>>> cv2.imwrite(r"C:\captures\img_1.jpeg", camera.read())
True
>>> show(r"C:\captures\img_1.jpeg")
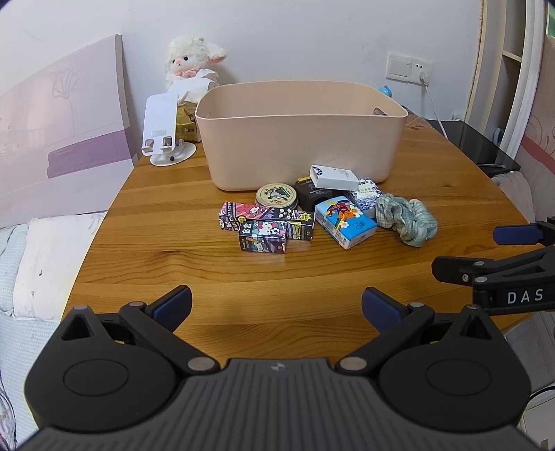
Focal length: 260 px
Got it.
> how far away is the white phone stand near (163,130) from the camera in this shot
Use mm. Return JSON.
{"estimate_mm": 402}
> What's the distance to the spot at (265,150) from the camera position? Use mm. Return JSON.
{"estimate_mm": 310}
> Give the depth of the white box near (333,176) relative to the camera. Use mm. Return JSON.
{"estimate_mm": 317}
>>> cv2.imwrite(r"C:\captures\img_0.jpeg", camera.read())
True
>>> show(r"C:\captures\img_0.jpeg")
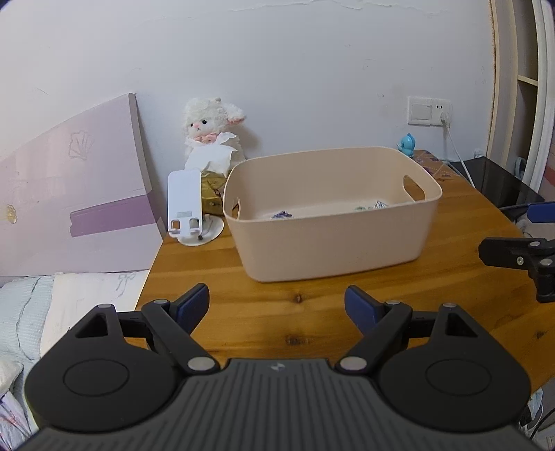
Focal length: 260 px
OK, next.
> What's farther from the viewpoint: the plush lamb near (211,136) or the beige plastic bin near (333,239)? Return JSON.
{"estimate": "plush lamb"}
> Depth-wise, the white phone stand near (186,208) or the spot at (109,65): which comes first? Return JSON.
{"estimate": "white phone stand near (186,208)"}
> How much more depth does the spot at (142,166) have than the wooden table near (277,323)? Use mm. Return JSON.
{"estimate_mm": 331}
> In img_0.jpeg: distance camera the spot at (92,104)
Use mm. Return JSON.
{"estimate_mm": 569}
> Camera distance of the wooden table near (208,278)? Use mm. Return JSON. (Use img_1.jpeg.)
{"estimate_mm": 264}
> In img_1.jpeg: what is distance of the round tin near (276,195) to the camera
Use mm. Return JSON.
{"estimate_mm": 330}
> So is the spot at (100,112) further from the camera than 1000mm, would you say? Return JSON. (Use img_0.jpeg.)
{"estimate": false}
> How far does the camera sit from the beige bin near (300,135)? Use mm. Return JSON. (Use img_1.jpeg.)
{"estimate_mm": 296}
